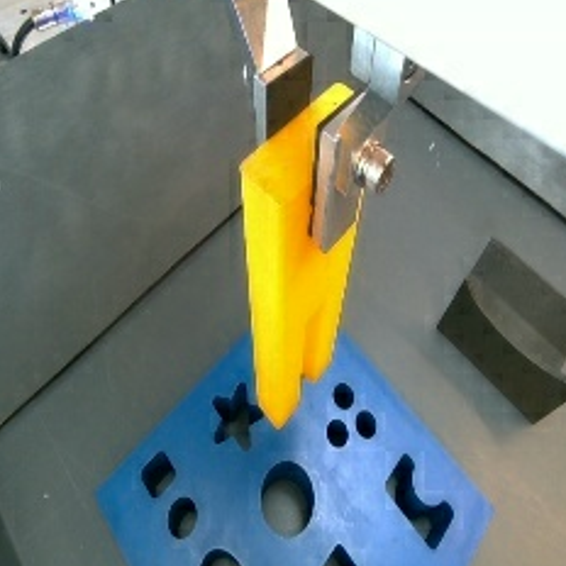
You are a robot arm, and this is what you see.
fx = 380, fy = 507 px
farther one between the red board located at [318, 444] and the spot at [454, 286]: Red board not visible.
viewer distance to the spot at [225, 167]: 465 mm.
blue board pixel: [220, 513]
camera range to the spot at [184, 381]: 392 mm.
